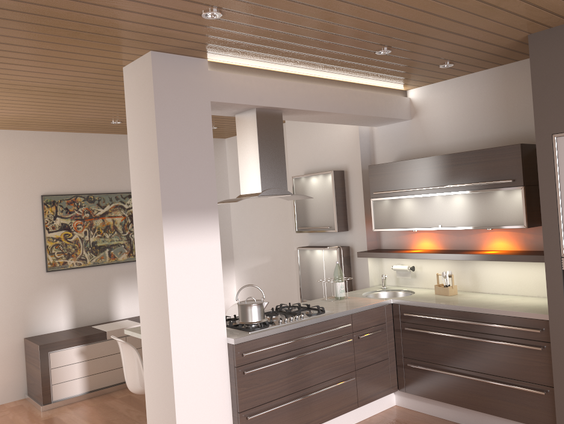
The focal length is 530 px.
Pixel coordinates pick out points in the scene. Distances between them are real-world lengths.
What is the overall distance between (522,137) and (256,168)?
2.05m

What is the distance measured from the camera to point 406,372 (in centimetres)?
434

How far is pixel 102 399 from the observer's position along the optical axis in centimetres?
516

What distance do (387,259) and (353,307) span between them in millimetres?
1091

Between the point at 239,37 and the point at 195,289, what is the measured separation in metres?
1.53

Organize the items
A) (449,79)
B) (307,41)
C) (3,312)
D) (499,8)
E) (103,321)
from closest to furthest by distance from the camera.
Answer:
(499,8) < (307,41) < (449,79) < (3,312) < (103,321)

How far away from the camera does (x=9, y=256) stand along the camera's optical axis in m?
5.31

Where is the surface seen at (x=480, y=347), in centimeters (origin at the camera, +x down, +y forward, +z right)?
(97, 383, 142)

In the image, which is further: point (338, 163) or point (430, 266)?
point (338, 163)

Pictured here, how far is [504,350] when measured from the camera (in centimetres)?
370

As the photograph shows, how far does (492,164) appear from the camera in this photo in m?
3.94

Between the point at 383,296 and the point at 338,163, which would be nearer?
the point at 383,296

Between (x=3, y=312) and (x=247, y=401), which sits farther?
(x=3, y=312)

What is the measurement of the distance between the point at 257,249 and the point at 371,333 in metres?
2.72

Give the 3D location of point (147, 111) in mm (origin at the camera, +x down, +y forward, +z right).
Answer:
(-614, 3248, -820)

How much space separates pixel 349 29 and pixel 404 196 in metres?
1.87

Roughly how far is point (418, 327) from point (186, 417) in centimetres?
196

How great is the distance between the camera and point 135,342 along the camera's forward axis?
18.2 ft

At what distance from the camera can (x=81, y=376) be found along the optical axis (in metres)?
5.19

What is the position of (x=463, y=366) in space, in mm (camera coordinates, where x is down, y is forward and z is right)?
(1132, 3946, 1332)

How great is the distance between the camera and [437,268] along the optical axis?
4710mm

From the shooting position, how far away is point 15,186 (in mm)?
5377

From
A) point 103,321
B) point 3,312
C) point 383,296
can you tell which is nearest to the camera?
point 383,296
